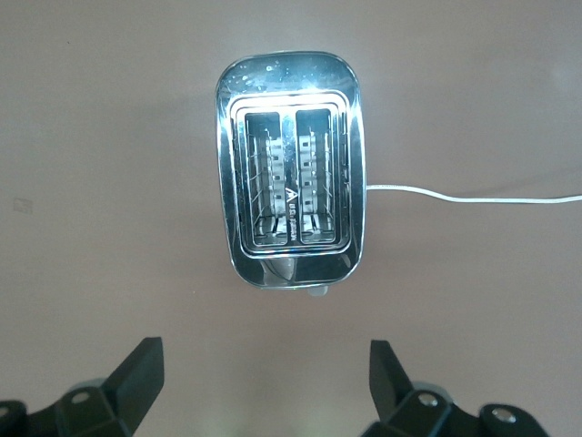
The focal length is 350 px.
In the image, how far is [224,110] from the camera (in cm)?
35.9

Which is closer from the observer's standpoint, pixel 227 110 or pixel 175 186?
pixel 227 110

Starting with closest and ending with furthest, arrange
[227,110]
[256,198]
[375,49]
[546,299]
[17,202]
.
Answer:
[227,110]
[256,198]
[375,49]
[17,202]
[546,299]

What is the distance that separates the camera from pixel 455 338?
0.608m

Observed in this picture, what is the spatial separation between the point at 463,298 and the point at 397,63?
1.298 feet

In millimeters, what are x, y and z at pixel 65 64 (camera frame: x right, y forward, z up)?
(-338, 515, 230)

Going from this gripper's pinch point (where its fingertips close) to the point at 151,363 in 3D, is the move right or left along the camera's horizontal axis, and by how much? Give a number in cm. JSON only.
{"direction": "left", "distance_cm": 4.5}

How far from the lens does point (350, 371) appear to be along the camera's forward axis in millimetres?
619

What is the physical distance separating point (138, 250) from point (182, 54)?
312mm

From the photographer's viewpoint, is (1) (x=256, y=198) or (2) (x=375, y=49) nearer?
(1) (x=256, y=198)

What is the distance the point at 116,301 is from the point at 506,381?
69.7 centimetres

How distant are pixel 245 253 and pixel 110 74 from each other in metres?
0.360

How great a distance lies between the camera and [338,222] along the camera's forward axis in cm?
39.1

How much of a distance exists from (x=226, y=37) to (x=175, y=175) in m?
0.217

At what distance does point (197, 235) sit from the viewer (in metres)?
0.567

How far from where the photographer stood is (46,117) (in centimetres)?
53.0

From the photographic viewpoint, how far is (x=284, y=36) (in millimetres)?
510

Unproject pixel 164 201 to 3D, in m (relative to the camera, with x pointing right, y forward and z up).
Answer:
(-0.204, 0.556, 0.029)

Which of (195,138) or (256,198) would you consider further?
(195,138)

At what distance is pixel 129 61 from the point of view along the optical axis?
0.515 meters

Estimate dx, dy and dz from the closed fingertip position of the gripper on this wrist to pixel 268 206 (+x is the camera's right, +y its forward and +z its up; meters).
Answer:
(-0.018, 0.248, 0.076)

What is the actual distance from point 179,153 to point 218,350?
0.339 meters

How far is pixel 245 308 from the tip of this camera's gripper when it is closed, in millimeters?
444

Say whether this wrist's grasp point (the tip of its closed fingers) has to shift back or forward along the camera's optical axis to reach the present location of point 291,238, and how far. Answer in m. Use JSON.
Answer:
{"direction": "forward", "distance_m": 0.222}

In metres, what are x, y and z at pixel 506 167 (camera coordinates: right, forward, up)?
(0.335, 0.550, 0.083)

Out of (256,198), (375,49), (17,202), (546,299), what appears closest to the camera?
(256,198)

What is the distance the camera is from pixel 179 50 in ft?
1.682
